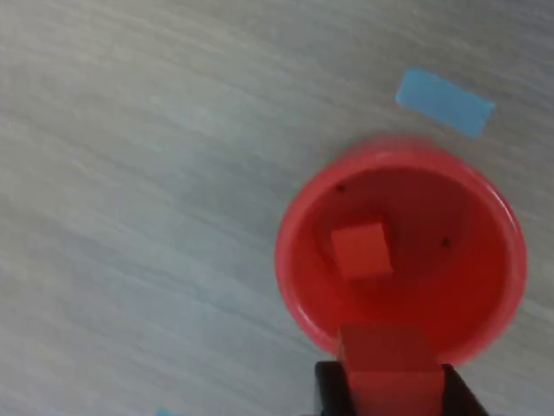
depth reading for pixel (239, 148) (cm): 28.6
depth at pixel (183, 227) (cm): 30.8
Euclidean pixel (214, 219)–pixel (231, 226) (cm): 1.0
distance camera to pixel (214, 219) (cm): 30.2
